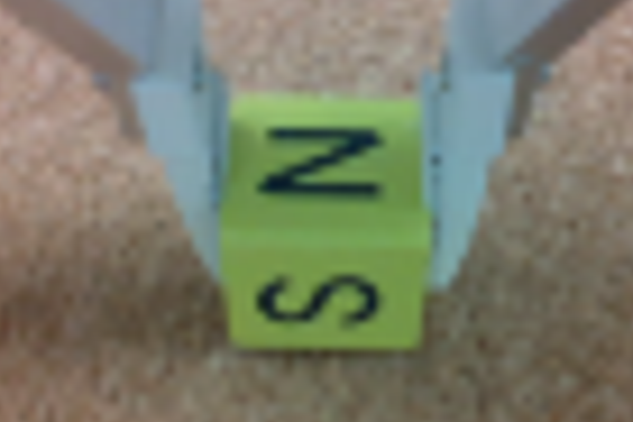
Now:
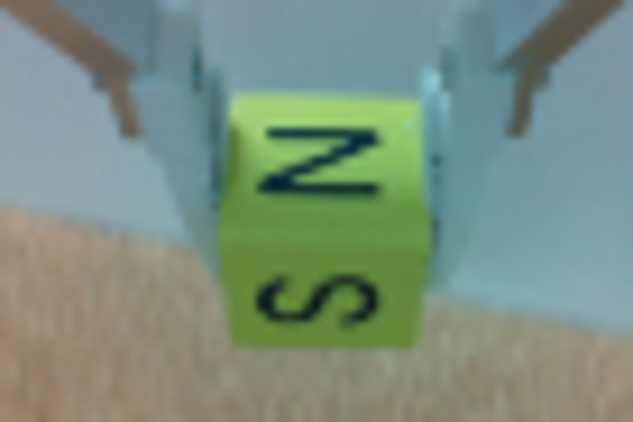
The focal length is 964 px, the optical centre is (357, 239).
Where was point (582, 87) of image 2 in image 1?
out of view
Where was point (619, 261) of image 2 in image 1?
out of view
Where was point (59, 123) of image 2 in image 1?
out of view
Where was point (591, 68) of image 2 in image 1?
out of view
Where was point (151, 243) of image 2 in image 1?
out of view
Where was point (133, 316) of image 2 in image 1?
out of view
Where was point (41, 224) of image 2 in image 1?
out of view
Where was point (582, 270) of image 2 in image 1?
out of view
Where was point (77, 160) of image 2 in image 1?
out of view
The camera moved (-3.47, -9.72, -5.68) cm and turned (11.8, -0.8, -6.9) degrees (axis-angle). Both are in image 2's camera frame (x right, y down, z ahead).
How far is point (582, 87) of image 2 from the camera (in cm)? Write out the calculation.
Same point in image 1: out of view, so can't triangulate
Depth by eye ≈ 33.0 cm
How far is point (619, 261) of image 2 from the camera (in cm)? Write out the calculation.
Same point in image 1: out of view, so can't triangulate
Depth by eye ≈ 36.7 cm
